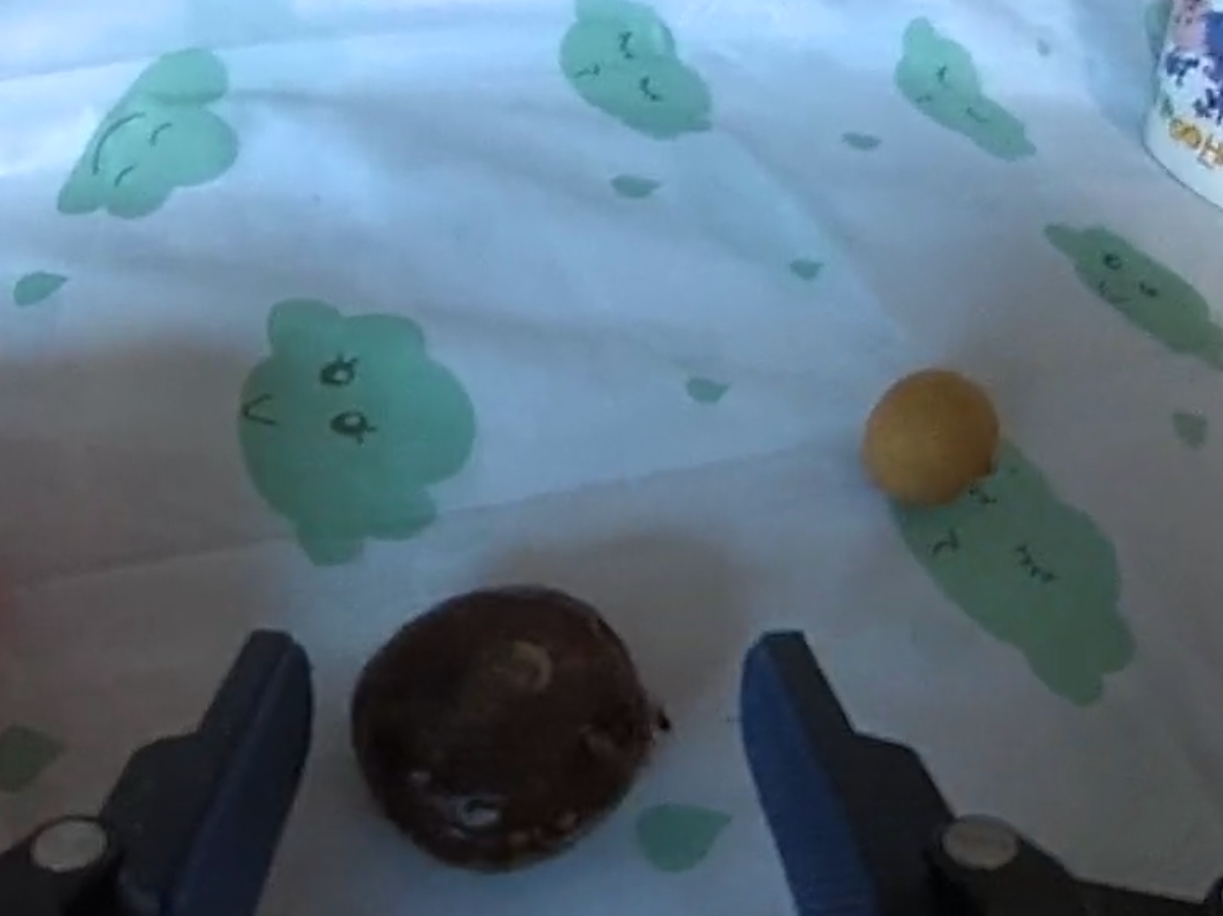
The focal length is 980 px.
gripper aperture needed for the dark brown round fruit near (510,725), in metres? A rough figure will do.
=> 0.04 m
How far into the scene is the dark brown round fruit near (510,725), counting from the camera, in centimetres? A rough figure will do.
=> 12 cm
